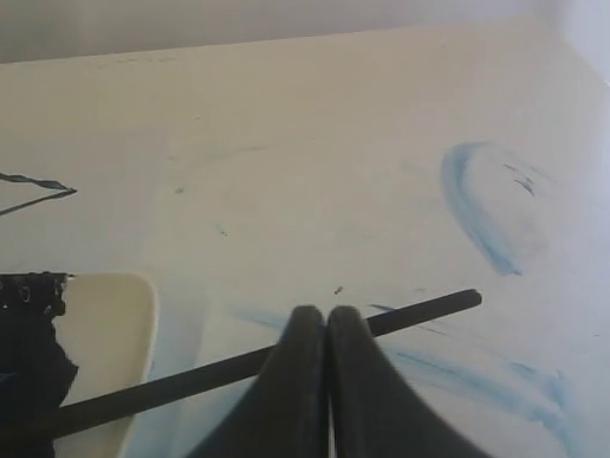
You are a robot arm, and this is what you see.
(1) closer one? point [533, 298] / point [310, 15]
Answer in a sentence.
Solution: In the comparison between point [533, 298] and point [310, 15], the closer to the camera is point [533, 298].
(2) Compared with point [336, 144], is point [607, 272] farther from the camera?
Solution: no
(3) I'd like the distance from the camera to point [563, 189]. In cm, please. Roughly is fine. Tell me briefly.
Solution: Measured from the camera, point [563, 189] is 41 cm away.
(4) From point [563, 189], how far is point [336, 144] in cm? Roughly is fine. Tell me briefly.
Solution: The distance from point [563, 189] to point [336, 144] is 18 cm.
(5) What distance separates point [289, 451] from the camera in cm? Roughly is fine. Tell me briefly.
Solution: The photo places point [289, 451] at a depth of 7 cm.
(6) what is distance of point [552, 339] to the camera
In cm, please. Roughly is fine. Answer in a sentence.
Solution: Relative to the camera, point [552, 339] sits at a depth of 31 cm.
